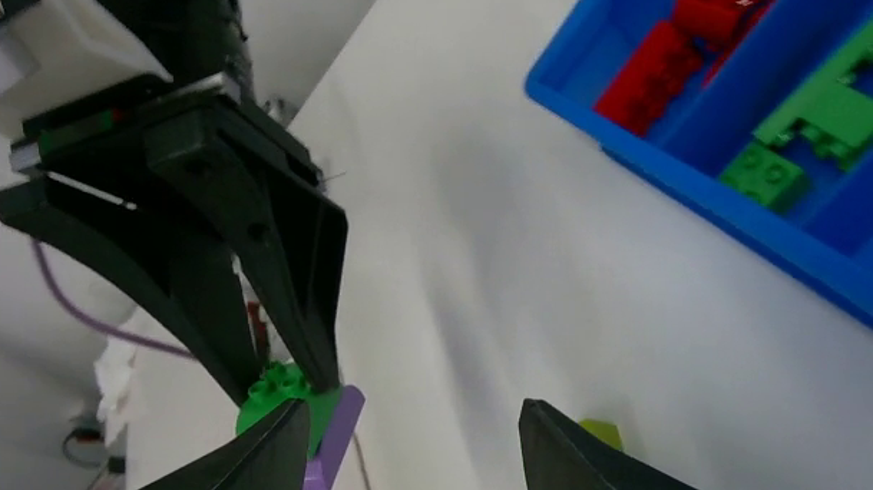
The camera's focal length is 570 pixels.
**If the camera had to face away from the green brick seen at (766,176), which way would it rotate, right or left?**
left

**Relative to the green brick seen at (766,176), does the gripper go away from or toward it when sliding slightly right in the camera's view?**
toward

